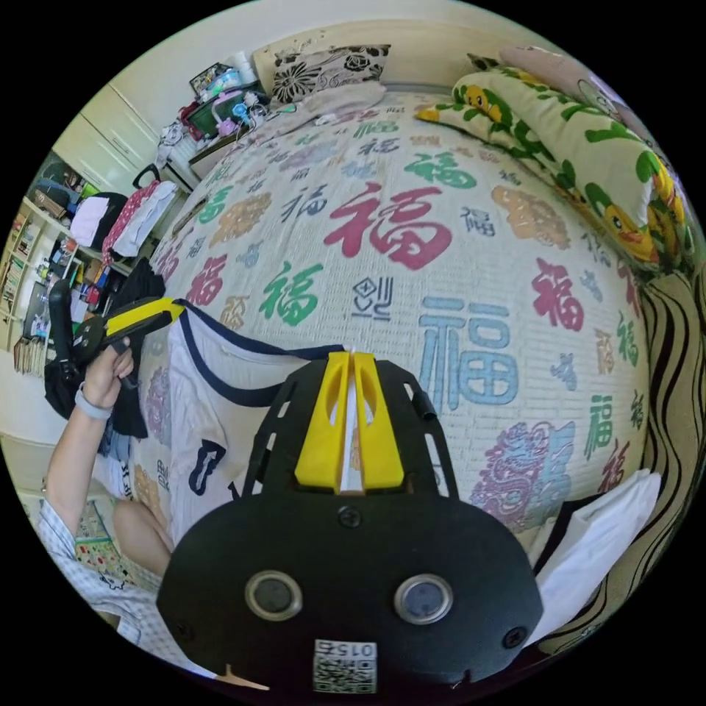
Work out which of pixel (381, 370) and pixel (209, 311) is closer to the camera. pixel (381, 370)
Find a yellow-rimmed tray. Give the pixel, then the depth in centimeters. yellow-rimmed tray not visible
Point to any t-shirt, then give the depth in centimeters. (198, 397), 29.8 cm
